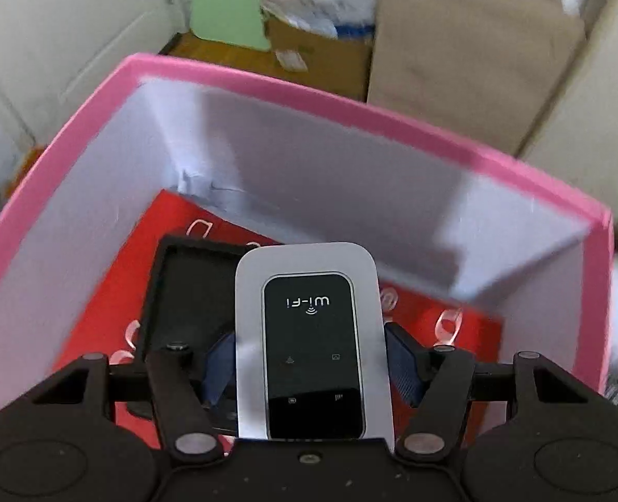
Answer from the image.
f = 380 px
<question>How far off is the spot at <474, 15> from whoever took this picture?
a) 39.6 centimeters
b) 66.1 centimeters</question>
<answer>b)</answer>
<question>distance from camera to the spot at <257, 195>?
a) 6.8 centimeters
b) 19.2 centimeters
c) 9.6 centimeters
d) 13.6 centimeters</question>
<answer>b)</answer>
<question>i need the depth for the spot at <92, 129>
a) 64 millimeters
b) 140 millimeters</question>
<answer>b)</answer>
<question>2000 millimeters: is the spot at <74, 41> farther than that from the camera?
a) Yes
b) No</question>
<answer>b)</answer>
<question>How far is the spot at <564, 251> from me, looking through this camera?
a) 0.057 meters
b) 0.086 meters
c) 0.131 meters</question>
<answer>c)</answer>
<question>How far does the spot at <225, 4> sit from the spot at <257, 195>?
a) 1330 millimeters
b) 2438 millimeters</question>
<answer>a)</answer>
